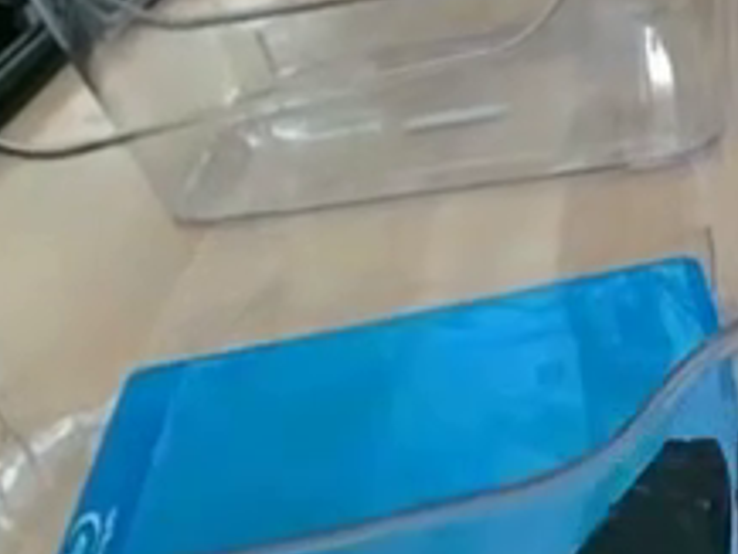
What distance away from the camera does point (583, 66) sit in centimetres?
37.3

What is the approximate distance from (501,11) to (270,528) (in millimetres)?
184

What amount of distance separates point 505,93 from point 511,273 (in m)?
0.07

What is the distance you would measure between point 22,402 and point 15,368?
0.02 m

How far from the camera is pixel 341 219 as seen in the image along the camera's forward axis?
425 millimetres

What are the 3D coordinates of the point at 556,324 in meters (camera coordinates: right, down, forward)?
(0.052, 0.013, 0.301)

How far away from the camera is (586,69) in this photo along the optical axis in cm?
37.4

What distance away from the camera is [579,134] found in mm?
395

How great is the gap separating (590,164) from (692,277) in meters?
0.11

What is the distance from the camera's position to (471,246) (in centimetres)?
38.2

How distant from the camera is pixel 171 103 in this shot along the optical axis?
415 millimetres

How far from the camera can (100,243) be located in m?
0.47

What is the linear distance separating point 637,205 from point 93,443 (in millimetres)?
187

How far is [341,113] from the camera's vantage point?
404 millimetres

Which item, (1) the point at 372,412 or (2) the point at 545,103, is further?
(2) the point at 545,103

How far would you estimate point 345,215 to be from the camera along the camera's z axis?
42.4 centimetres

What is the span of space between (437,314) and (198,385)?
6.9cm

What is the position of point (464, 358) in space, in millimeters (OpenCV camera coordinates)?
(27, 22, 301)

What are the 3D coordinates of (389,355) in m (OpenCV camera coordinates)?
(0.007, 0.022, 0.313)
